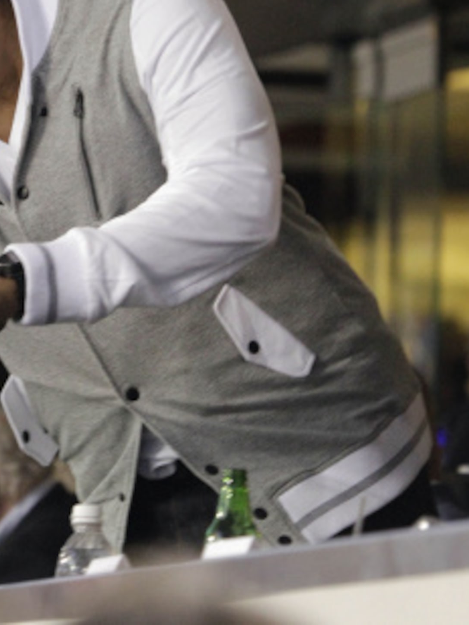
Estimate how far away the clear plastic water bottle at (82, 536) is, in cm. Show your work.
Edges: (95, 504), (74, 576)
Actual size ≈ 8.4 cm
Apparent size = √((95 - 74)² + (576 - 504)²) = 75 px
Focal length ≈ 4740 px
Depth = focal length · actual size / apparent size = 4740 · 8.4 / 75 = 530.9 cm
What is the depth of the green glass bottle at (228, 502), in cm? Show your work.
Edges: (232, 468), (232, 538)
Actual size ≈ 7.8 cm
Apparent size = 538 - 468 = 70 px
Depth = focal length · actual size / apparent size = 4740 · 7.8 / 70 = 528.2 cm
